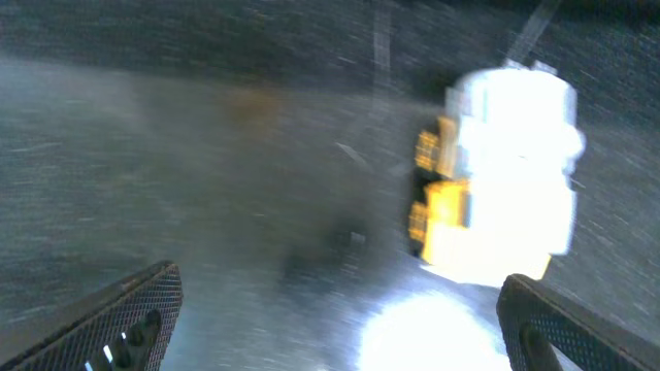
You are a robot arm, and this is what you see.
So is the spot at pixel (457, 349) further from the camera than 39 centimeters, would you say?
No.
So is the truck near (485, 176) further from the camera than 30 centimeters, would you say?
No.
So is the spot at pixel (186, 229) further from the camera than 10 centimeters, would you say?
Yes.
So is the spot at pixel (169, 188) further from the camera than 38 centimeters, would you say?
No.
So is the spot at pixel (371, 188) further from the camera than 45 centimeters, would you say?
No.
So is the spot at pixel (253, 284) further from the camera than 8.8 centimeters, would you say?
Yes.
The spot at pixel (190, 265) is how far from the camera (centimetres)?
The distance from the camera to the spot at pixel (190, 265) comes out to 21.2 centimeters.
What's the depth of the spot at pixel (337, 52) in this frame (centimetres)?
The spot at pixel (337, 52) sits 23.1 centimeters from the camera.
